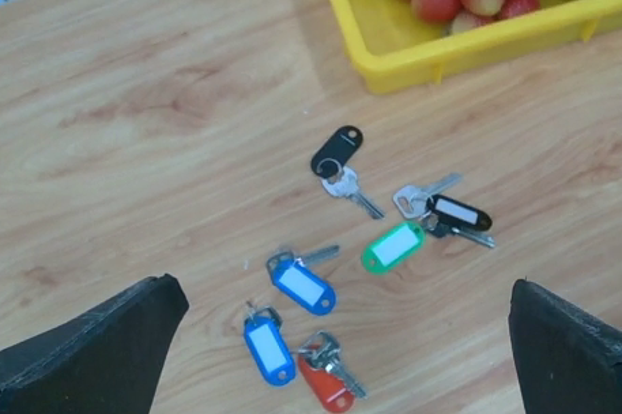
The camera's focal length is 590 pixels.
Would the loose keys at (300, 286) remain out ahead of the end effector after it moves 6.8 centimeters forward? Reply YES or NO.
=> YES
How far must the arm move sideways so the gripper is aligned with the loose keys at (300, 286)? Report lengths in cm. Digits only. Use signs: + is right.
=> -2.9
